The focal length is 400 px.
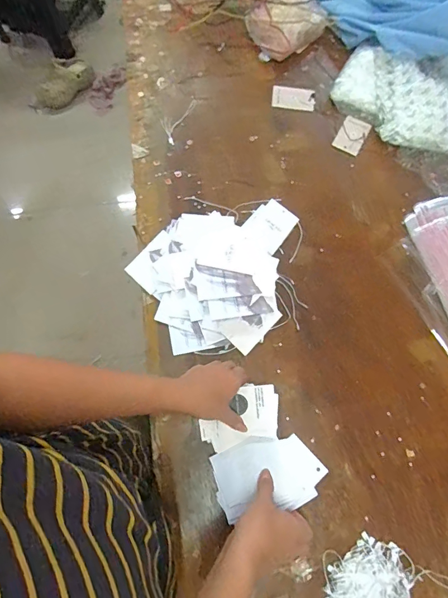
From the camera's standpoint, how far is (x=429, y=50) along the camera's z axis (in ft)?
2.380

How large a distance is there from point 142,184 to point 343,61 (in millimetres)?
475

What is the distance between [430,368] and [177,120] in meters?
0.614

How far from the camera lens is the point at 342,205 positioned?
69.4 cm

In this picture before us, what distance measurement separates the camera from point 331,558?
526 mm

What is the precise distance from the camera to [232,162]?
0.726 m

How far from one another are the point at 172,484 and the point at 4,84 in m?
1.668

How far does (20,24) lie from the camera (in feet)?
5.700

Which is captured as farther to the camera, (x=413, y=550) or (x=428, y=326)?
(x=428, y=326)

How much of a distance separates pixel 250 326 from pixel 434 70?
1.915 ft

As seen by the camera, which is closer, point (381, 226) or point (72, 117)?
point (381, 226)

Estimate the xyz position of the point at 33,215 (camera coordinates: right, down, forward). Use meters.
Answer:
(-0.735, -0.323, 1.555)

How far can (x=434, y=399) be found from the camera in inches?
23.47

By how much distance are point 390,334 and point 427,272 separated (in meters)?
0.123

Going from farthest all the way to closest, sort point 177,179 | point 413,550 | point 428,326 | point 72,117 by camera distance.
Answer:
point 72,117, point 177,179, point 428,326, point 413,550

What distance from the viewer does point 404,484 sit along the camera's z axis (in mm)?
559

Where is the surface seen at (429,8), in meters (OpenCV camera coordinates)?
(0.362, -0.509, 0.697)

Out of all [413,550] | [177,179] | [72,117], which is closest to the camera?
[413,550]

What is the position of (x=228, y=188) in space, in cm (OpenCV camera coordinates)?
(0.9, -19.5, 70.6)

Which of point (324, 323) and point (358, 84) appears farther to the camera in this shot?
point (358, 84)

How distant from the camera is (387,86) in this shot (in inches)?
28.40

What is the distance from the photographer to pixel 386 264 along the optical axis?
0.661 m

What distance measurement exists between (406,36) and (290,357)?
62.9 centimetres
